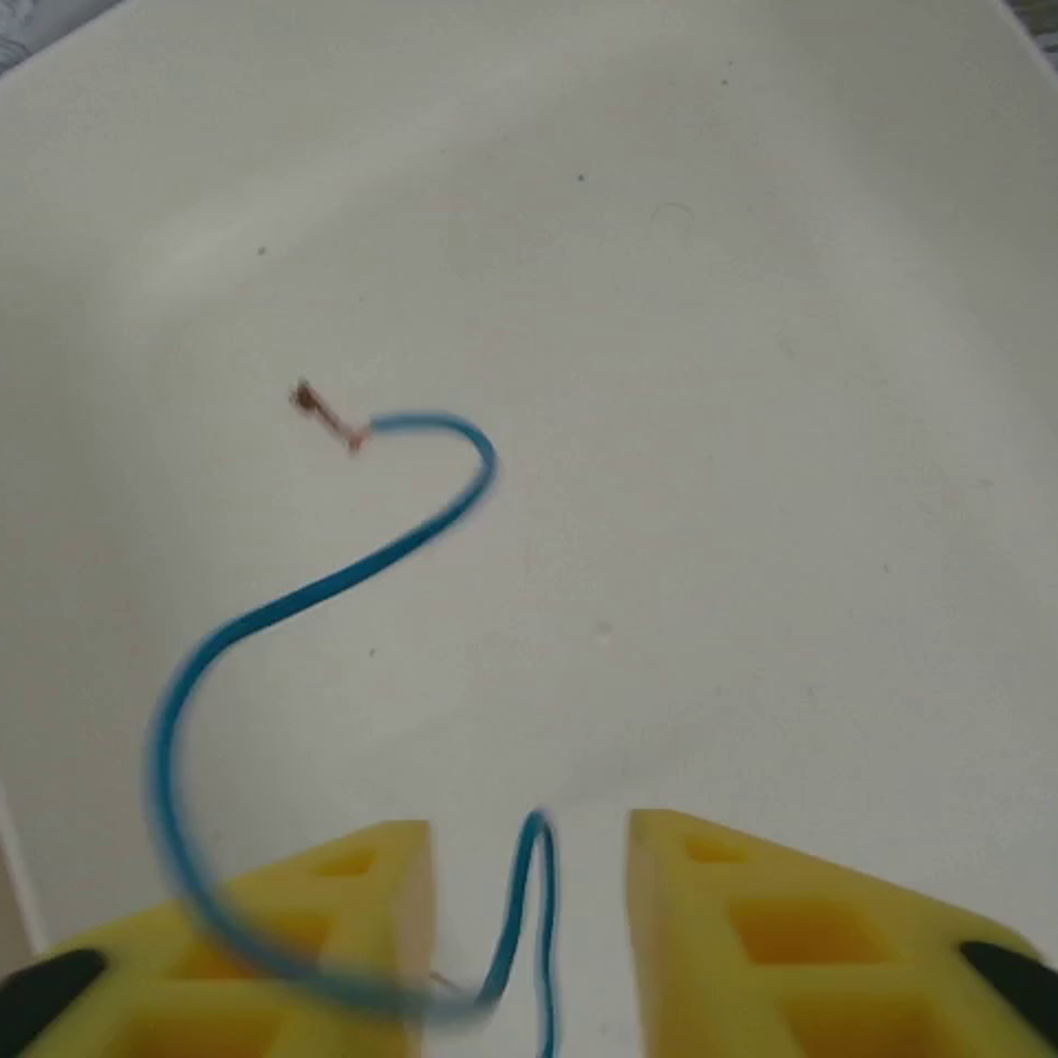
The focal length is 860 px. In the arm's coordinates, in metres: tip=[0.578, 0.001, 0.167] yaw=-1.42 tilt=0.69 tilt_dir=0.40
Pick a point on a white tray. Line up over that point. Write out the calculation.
White tray: pixel (834, 353)
Going straight down, the gripper lands at: (637, 780)
Offset right in the picture ≈ 0.058 m
Offset up in the picture ≈ 0.111 m
Picture right, in the arm's axes = (cos(yaw), sin(yaw)) = (cos(-1.42), sin(-1.42)) = (0.150, -0.989)
Picture up, in the arm's axes = (-sin(yaw), cos(yaw)) = (0.989, 0.150)
Move = offset right × picture right + offset up × picture up = 0.058 × (0.150, -0.989) + 0.111 × (0.989, 0.150) = (0.118, -0.041) m
New position = tip + move = (0.578, 0.001) + (0.118, -0.041) = (0.696, -0.040) m
Distance to move = √(0.118² + (-0.041)²) = 0.125 m
Lined up to begin with (within 0.02 m)? 0.125 ≥ 0.02, so no
